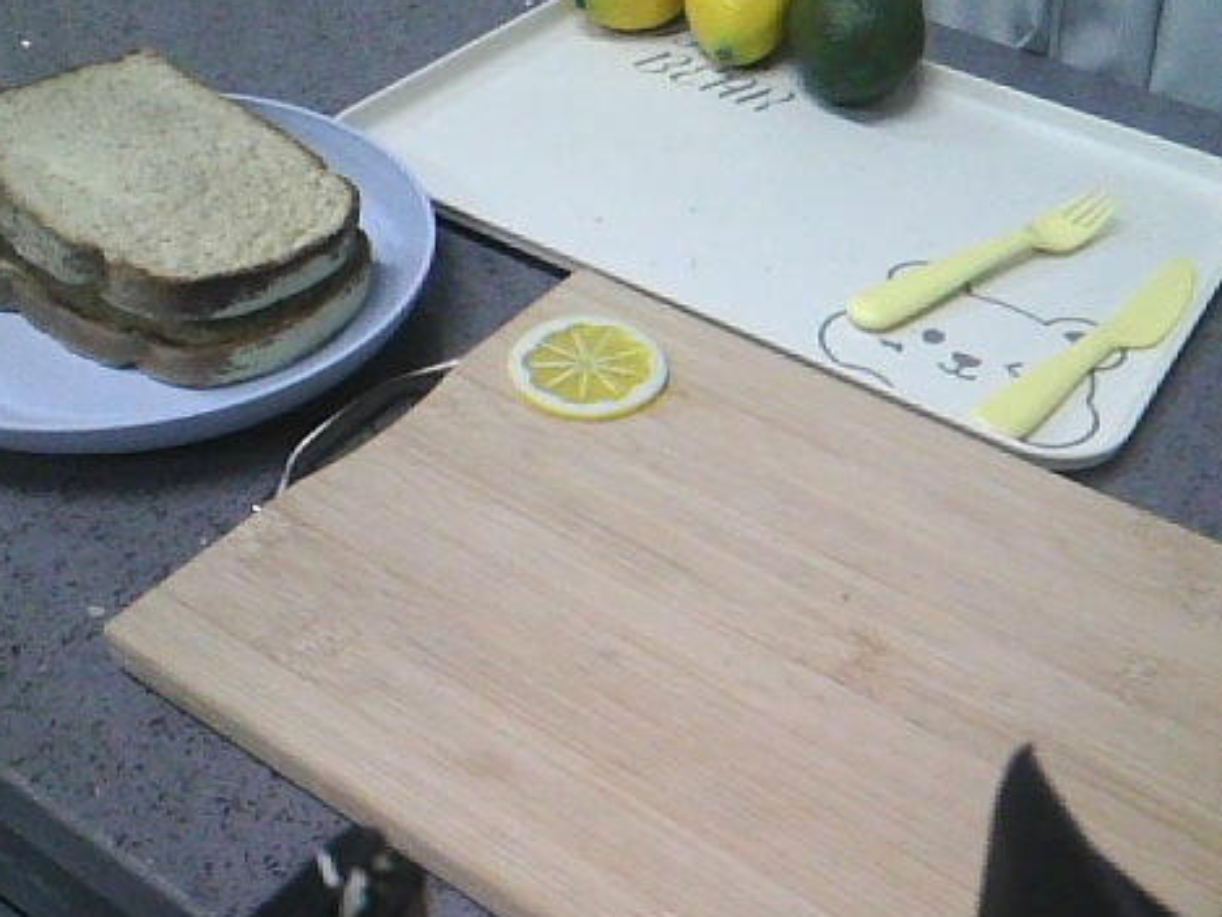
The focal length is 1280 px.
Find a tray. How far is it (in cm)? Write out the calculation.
Location: (733, 212)
Endpoints: (474, 40), (1193, 336)
Size in pixels = √((1193 - 474)² + (336 - 40)²) = 778 px
Physical size ≈ 38.0 cm
Depth = focal length · physical size / size in pixels = 1280 · 38.0 / 778 = 62.5 cm
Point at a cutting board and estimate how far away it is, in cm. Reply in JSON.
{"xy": [754, 644], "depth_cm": 38.4}
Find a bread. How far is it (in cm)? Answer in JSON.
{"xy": [128, 162], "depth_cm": 46.5}
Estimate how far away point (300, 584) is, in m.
0.389
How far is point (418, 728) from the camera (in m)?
0.355
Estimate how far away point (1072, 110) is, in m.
0.649
